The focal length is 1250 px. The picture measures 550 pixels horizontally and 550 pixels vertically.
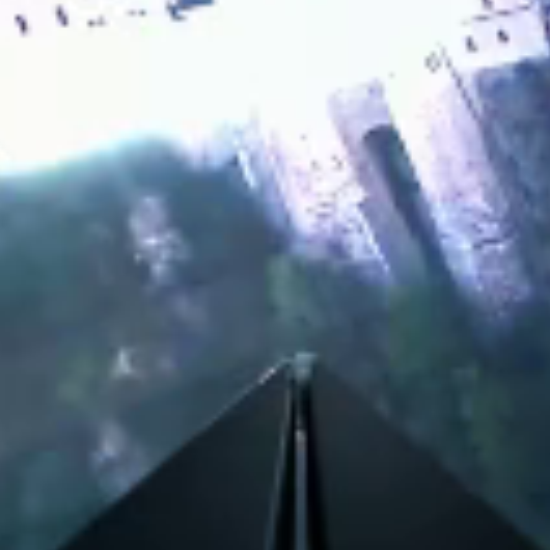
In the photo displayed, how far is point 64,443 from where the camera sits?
0.490 m

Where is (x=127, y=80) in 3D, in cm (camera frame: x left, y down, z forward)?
(6.2, -8.2, 52.1)

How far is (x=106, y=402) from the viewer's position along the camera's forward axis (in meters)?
0.496

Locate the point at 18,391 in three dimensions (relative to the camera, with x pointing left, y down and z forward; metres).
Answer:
(0.100, 0.046, 0.488)

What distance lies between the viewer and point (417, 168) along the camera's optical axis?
0.540m

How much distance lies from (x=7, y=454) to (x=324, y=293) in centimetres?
14.3

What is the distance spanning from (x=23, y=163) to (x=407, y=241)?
16.4 centimetres

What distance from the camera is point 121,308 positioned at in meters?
0.503

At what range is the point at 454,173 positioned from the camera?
1.777 ft

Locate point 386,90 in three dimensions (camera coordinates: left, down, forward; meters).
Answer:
(-0.049, -0.081, 0.543)

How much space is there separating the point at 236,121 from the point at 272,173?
0.027m

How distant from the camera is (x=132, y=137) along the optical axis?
517 mm

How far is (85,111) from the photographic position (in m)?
0.515

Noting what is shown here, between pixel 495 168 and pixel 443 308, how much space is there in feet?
0.223

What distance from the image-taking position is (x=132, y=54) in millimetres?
524

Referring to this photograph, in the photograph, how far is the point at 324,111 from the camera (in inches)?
21.07

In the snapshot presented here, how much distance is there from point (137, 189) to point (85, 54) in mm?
62
